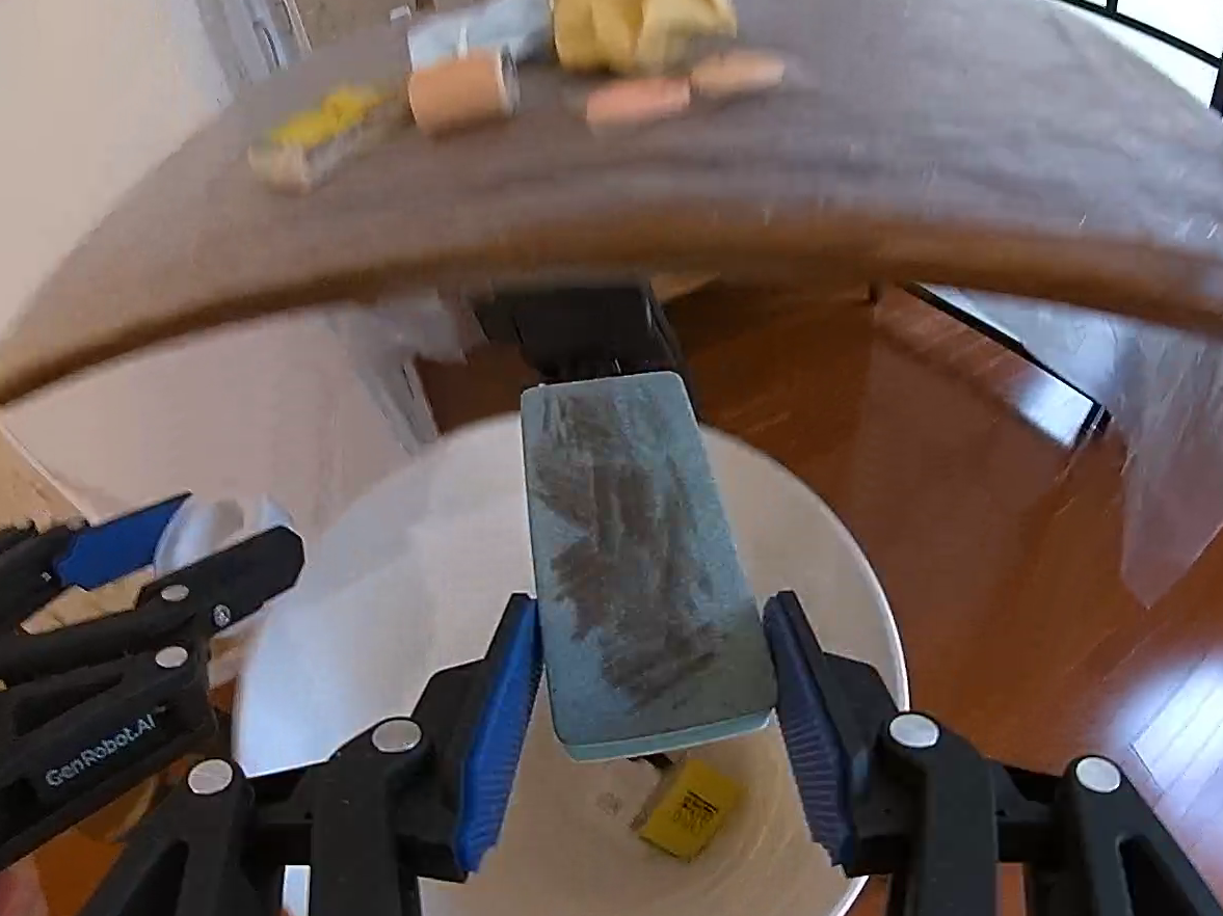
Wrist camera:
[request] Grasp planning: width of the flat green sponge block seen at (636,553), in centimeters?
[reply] About 3.9 cm.
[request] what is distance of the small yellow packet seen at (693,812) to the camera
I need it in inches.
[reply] 14.9 in or so.
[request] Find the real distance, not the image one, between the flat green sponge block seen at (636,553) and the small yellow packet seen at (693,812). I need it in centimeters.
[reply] Roughly 33.6 cm.
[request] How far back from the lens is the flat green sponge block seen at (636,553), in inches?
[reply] 4.8 in, roughly.
